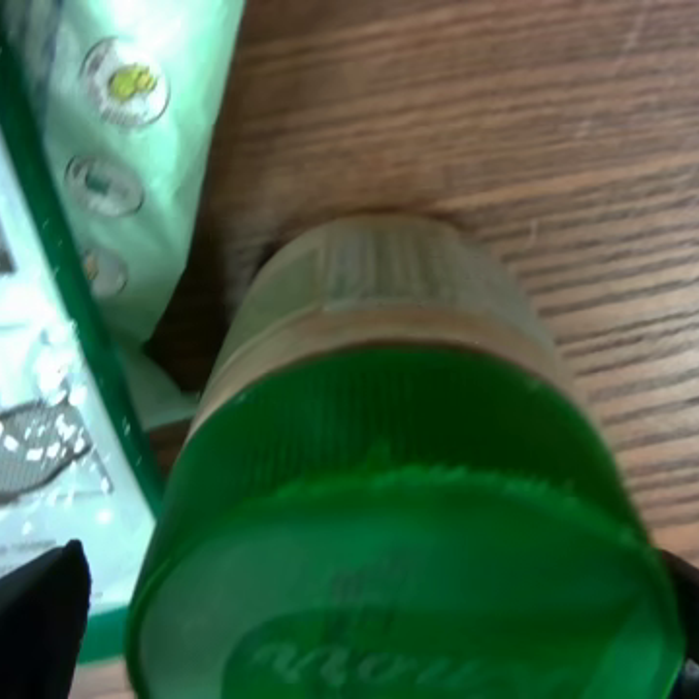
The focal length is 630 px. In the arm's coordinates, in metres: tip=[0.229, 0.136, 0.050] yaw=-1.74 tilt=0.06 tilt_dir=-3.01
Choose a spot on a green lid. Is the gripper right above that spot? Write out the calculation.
Green lid: at (402, 554)
Going straight down, the gripper lands at: (357, 370)
Gap right in the picture ≈ 0.004 m
Gap up in the picture ≈ 0.027 m, ignoring height (the point only appears below the landing spot because of the viewpoint)
Picture right, in the arm's axes = (cos(yaw), sin(yaw)) = (cos(-1.74), sin(-1.74)) = (-0.168, -0.986)
Picture up, in the arm's axes = (-sin(yaw), cos(yaw)) = (0.986, -0.168)
Move = gap right * picture right + gap up * picture up = 0.004 * (-0.168, -0.986) + 0.027 * (0.986, -0.168) = (0.026, -0.008) m
New position = tip + move = (0.229, 0.136) + (0.026, -0.008) = (0.255, 0.128) m
Distance to move = sqrt(0.026^2 + (-0.008)^2) = 0.027 m
Lined up (within 0.02 m)? 0.027 >= 0.02, so no
